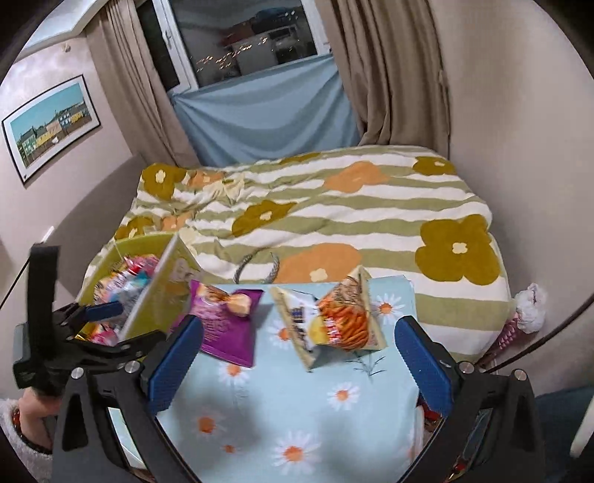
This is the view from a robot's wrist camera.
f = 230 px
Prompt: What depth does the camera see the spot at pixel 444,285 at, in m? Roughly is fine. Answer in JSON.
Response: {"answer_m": 0.48}

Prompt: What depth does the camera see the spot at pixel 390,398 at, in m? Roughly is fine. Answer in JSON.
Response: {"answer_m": 0.22}

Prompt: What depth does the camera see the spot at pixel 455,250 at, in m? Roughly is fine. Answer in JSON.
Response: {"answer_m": 0.53}

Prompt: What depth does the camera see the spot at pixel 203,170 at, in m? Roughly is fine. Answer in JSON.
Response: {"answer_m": 1.29}

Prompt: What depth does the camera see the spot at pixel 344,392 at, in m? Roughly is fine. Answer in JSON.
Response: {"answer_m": 0.24}

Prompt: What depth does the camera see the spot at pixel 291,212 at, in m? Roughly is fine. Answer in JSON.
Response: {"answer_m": 0.83}

